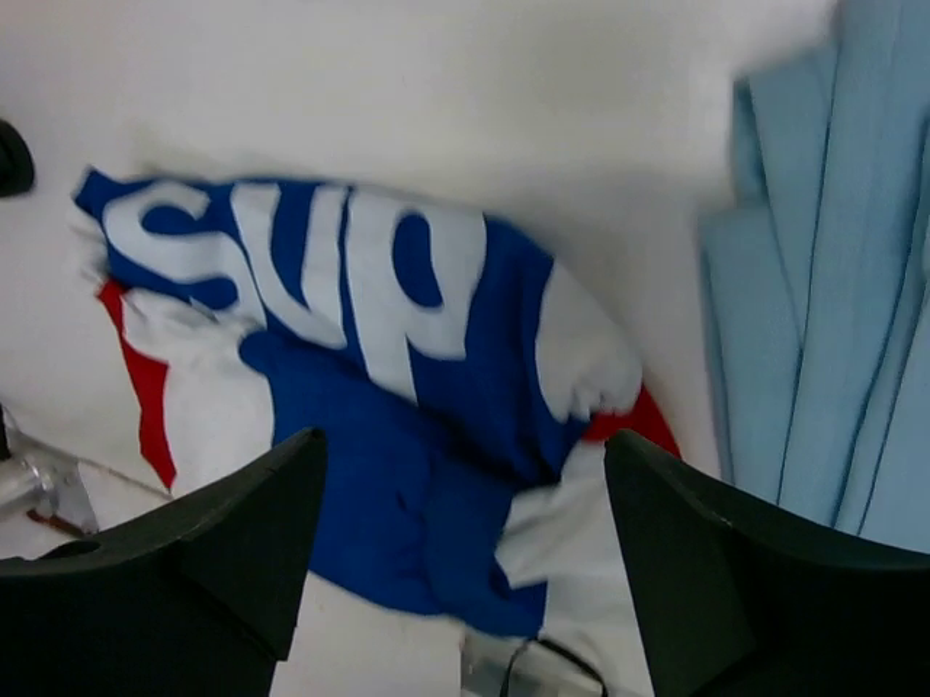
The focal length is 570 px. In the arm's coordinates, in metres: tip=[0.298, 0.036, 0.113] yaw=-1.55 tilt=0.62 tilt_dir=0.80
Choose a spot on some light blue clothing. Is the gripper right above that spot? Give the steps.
Light blue clothing: at (815, 269)
Where the gripper would land: (558, 336)
Error right in the image ≈ 0.081 m
Error up in the image ≈ 0.027 m
Image right, in the arm's axes = (cos(yaw), sin(yaw)) = (cos(-1.55), sin(-1.55)) = (0.021, -1.000)
Image up, in the arm's axes = (-sin(yaw), cos(yaw)) = (1.000, 0.021)
Move = error right × image right + error up × image up = 0.081 × (0.021, -1.000) + 0.027 × (1.000, 0.021) = (0.029, -0.080) m
New position = tip + move = (0.298, 0.036) + (0.029, -0.080) = (0.327, -0.044) m
Length of the move = √(0.029² + (-0.080)²) = 0.085 m
Lined up (within 0.02 m)? 0.085 ≥ 0.02, so no
